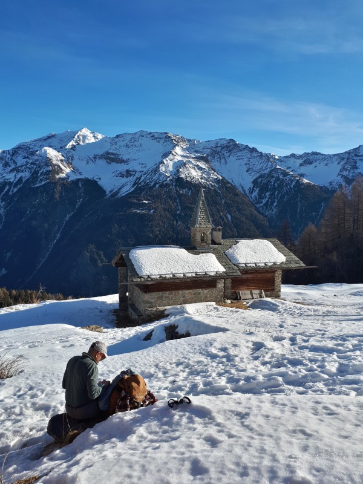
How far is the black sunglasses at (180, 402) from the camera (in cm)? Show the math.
Edges: (167, 404), (190, 399)
Physical size ~ 40.4 cm
Size in pixels = sqrt((190 - 167)**2 + (404 - 399)**2) = 24 px
Focal length ~ 330 px
Distance = focal length * physical size / size in pixels = 330 * 40.4 / 24 = 555.5 cm
